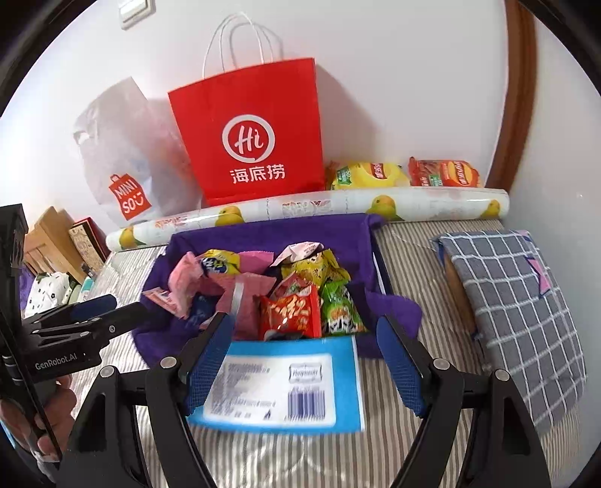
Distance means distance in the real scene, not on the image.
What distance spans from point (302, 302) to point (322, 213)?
0.555 feet

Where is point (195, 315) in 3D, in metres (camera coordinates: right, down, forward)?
(-0.131, 0.071, 0.248)

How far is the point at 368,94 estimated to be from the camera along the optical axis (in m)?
0.352

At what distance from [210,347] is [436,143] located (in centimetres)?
55.4

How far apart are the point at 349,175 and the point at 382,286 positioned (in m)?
0.226

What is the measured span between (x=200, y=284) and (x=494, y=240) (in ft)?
1.480

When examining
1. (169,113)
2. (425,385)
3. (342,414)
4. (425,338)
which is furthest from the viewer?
(169,113)

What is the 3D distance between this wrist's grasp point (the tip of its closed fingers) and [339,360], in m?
0.080

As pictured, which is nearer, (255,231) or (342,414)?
(342,414)

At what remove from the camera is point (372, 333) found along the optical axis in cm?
22.2

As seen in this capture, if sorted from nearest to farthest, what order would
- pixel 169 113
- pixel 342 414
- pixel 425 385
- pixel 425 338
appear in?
pixel 425 385 → pixel 342 414 → pixel 425 338 → pixel 169 113

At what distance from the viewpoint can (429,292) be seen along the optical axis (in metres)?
0.283

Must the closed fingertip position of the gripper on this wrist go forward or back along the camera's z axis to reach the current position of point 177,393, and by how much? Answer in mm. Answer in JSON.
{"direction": "back", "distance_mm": 71}

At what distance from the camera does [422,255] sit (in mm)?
331

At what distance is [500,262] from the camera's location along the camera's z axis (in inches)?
10.31

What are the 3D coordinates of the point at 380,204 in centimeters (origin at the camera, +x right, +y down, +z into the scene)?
(11.8, -7.9, 34.3)

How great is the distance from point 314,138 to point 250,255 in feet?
0.661

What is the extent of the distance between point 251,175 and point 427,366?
0.374 metres

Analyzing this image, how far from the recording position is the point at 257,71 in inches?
9.40

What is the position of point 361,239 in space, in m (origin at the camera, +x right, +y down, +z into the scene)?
(0.081, -0.023, 0.326)

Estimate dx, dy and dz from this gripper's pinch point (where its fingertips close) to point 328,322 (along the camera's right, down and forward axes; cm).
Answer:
(2.3, 3.4, 10.5)

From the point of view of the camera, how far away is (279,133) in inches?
12.29

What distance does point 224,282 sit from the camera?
24.4 cm

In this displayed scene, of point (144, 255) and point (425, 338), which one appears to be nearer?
point (425, 338)

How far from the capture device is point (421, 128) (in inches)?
15.54

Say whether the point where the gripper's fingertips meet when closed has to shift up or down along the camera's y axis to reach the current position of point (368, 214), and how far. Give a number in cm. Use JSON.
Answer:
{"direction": "up", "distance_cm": 9.8}
